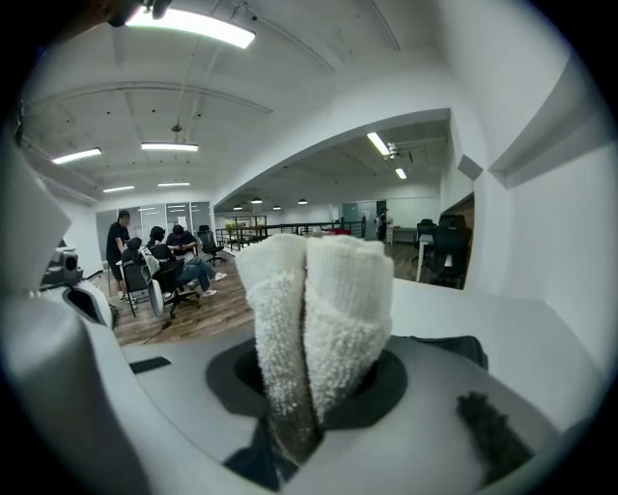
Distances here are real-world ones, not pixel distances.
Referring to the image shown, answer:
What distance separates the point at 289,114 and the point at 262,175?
54.06 inches

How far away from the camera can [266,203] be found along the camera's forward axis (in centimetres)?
560.0

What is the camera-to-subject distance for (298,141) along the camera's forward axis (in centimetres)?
196.1

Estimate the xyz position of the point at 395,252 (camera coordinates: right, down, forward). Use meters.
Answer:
(2.735, 0.108, 4.343)

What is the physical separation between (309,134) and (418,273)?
2.845 metres

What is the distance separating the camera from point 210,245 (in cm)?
379.0

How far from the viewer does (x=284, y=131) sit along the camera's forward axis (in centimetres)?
215.9

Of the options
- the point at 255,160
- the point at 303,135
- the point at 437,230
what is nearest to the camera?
the point at 437,230

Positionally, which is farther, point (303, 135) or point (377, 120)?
point (303, 135)

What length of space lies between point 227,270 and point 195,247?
3.167ft

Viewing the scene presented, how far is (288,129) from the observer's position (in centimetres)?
207.9

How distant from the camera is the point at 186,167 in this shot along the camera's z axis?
4.293 meters

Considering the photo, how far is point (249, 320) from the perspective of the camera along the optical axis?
1.503 m

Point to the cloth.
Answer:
[314,310]

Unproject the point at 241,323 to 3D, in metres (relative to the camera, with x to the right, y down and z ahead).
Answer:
(-0.778, 0.829, 1.441)

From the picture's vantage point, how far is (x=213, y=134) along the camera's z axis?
292.9 centimetres

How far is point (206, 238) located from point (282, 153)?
328.5cm

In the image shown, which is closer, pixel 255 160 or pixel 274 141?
pixel 274 141
